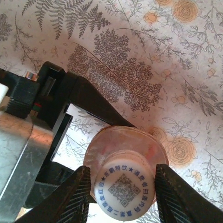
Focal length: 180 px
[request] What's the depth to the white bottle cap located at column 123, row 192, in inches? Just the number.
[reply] 3.6
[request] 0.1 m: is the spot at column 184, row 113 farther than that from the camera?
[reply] Yes.
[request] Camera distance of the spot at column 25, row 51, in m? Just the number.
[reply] 0.295
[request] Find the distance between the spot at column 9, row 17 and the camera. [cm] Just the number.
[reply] 30.1
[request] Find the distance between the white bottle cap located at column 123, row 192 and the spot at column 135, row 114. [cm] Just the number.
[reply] 18.8
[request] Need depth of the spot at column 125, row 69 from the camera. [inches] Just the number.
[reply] 11.0
